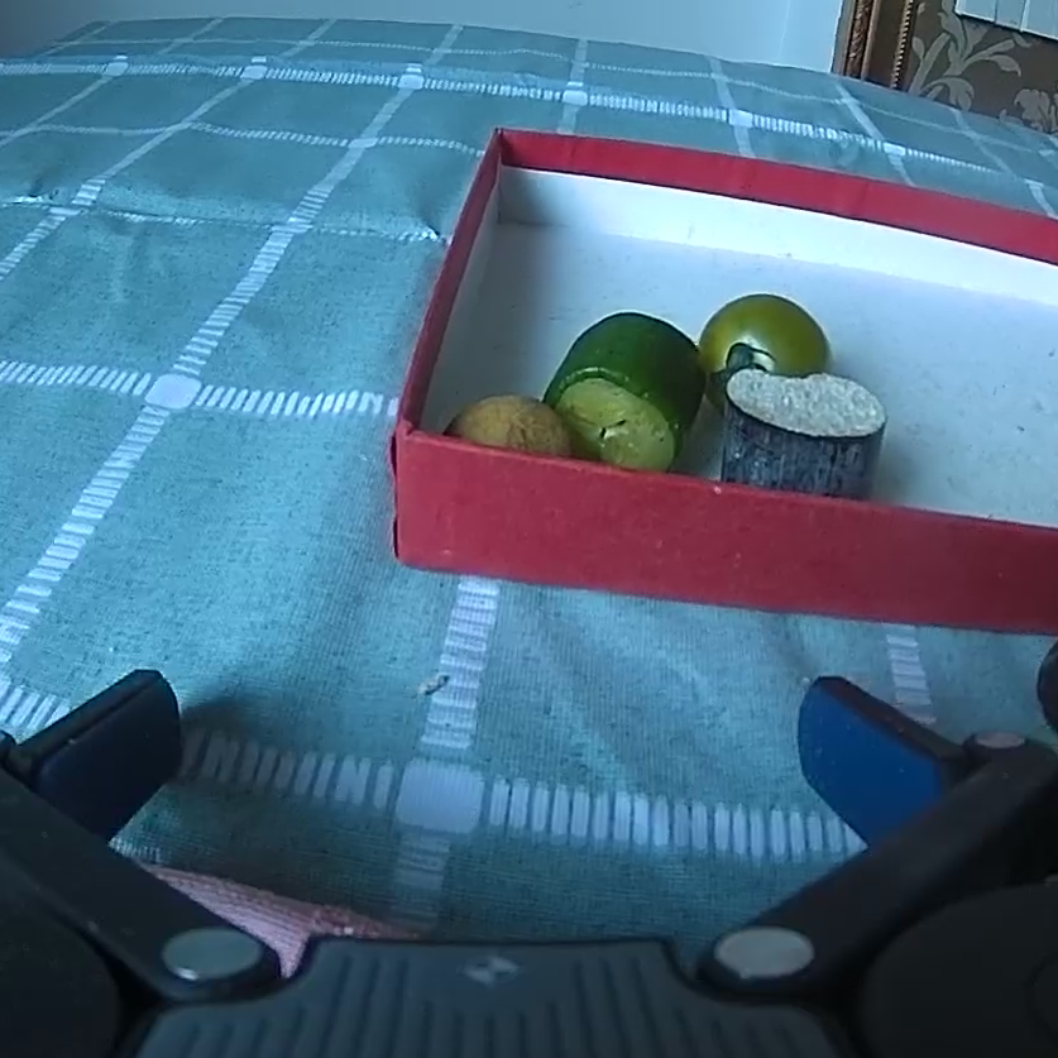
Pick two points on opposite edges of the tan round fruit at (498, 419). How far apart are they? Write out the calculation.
Physical size ≈ 2.2 cm
Edge pixels: (458, 413), (568, 431)
Apparent size = sqrt((568 - 458)^2 + (431 - 413)^2) = 111 px
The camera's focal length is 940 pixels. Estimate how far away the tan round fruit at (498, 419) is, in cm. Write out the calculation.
Depth = focal length * physical size / apparent size = 940 * 2.2 / 111 = 18.6 cm
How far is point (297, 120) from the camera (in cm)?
42.8
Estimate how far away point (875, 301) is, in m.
0.305
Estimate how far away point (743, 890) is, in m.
0.137
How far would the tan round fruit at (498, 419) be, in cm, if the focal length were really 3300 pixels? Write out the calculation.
Depth = focal length * physical size / apparent size = 3300 * 2.2 / 111 = 65.4 cm
